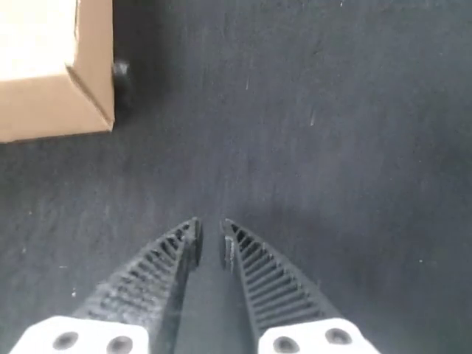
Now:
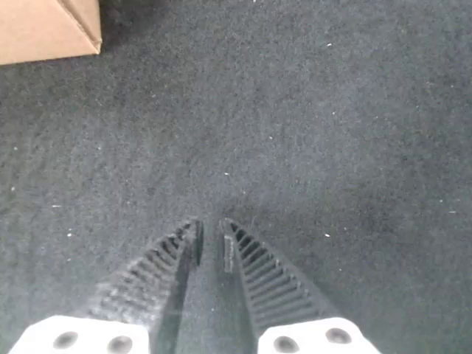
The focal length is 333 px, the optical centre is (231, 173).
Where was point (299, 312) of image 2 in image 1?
on the gripper
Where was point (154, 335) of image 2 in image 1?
on the gripper
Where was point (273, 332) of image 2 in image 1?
on the gripper
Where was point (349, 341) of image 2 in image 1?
on the gripper
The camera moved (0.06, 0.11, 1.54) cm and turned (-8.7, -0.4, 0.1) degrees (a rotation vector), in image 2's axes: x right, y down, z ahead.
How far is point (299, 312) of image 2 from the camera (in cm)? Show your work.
In image 1: it moves with the camera, so can't triangulate
Depth ≈ 8.9 cm
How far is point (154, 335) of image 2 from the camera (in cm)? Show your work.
In image 1: it moves with the camera, so can't triangulate
Depth ≈ 8.1 cm
